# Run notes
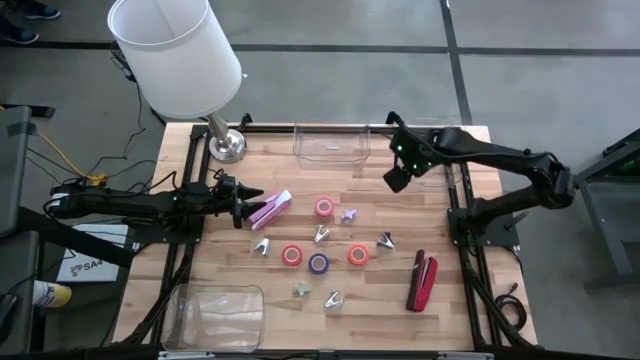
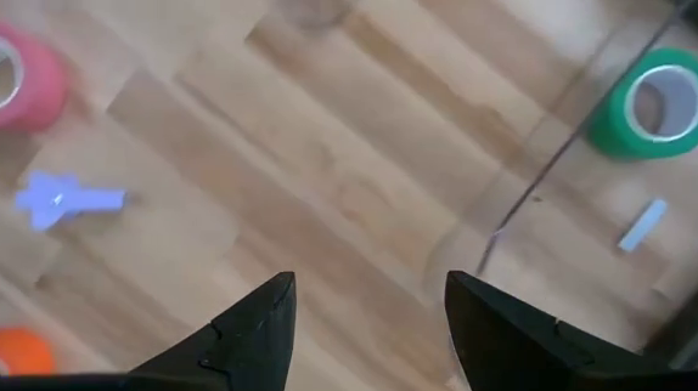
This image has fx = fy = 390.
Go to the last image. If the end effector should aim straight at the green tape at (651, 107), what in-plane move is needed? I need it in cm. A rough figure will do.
right by 19 centimeters, up by 4 centimeters
